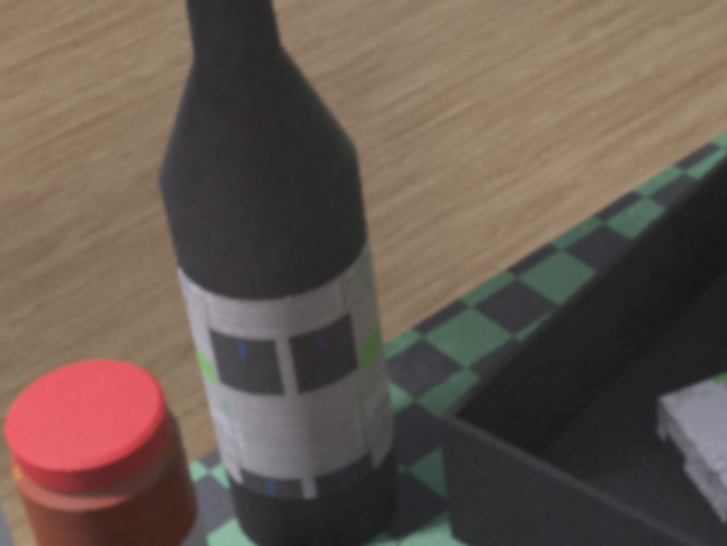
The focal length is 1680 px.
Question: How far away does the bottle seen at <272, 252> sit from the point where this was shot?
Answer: 63.6 centimeters.

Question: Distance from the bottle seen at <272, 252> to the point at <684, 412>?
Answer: 22.4 centimeters.

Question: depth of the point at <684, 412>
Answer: 75.2 centimeters.

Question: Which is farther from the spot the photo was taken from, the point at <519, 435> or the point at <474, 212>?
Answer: The point at <474, 212>.

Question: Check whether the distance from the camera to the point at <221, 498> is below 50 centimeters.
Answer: No.

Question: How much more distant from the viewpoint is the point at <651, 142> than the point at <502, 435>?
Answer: 147.5 centimeters.

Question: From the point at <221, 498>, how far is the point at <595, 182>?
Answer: 144.2 centimeters.

